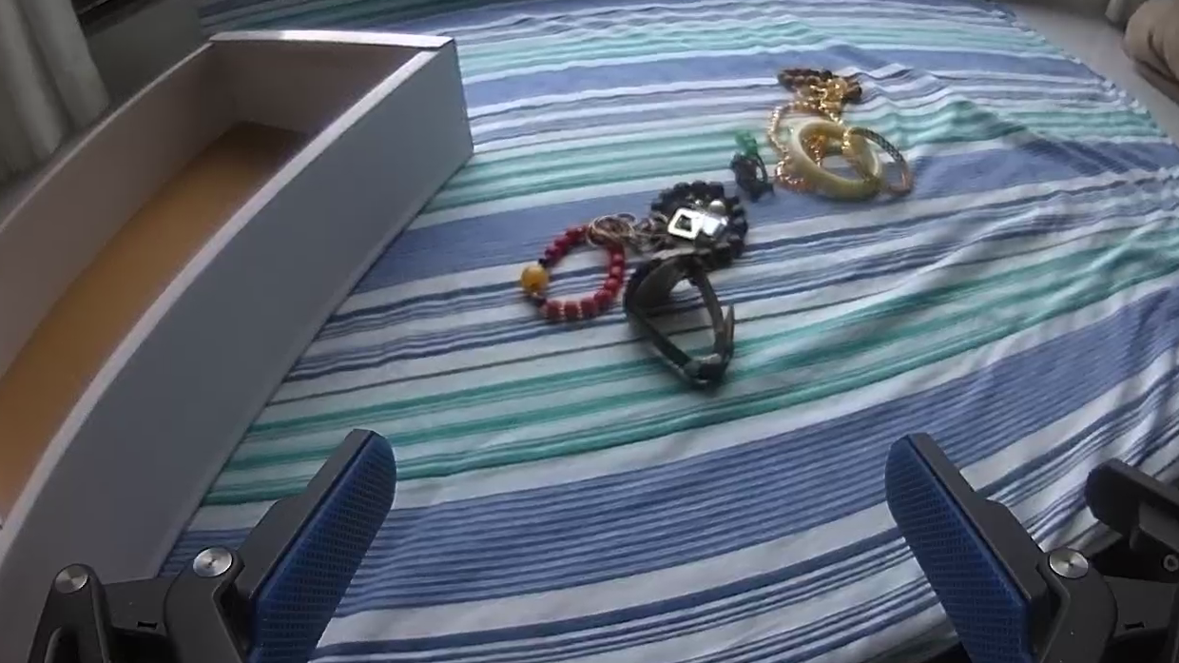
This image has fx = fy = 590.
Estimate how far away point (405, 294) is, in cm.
34.9
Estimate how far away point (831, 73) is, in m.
0.540
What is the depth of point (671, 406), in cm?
29.8
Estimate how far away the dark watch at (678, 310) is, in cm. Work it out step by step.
True size ≈ 7.6 cm
Edge pixels: (653, 258), (714, 383)
Size in pixels = √((714 − 653)² + (383 − 258)²) = 139 px
Distance = focal length × true size ÷ size in pixels = 590 × 7.6 ÷ 139 = 32.3 cm
